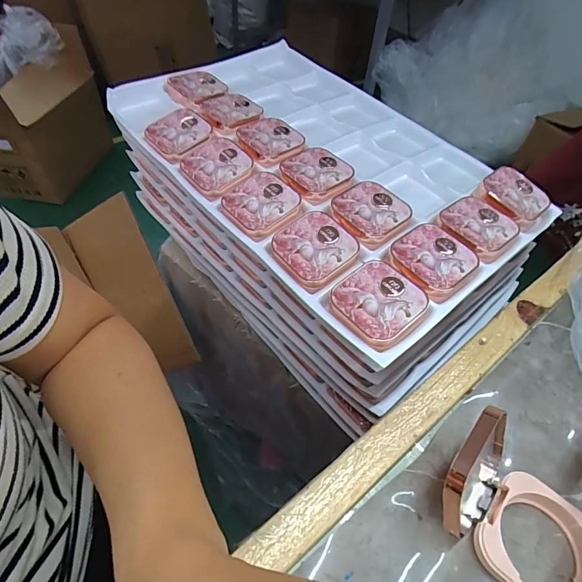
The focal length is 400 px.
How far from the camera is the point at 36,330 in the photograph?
0.25 metres

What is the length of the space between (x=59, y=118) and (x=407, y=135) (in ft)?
4.85

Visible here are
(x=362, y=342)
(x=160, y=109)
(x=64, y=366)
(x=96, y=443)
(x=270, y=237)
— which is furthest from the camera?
(x=160, y=109)

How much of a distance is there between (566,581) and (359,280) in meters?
0.27

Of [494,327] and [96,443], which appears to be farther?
[494,327]

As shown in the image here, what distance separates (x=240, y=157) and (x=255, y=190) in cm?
6.7

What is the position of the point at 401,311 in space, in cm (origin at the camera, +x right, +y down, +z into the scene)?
(10.1, 1.9, 36.7)

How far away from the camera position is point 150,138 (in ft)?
1.75

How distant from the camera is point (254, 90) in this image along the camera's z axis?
2.231ft

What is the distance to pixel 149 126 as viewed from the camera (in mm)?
534

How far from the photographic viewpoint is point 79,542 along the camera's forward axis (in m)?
0.30

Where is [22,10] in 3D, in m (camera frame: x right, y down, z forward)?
(-0.965, -1.009, 1.432)

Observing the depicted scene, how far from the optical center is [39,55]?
4.767 feet

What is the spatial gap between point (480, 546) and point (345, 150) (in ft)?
1.57

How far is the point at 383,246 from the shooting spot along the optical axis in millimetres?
425

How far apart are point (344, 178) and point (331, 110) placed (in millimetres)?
205

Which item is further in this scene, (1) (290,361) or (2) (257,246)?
(1) (290,361)

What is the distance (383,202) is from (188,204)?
272 millimetres

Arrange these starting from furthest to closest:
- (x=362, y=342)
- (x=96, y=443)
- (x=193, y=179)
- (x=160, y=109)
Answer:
(x=160, y=109) → (x=193, y=179) → (x=362, y=342) → (x=96, y=443)

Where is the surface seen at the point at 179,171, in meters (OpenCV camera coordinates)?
(-0.141, -0.150, 0.502)

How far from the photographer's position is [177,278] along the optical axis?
720 millimetres

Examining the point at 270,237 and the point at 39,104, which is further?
the point at 39,104

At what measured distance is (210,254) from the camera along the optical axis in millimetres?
582
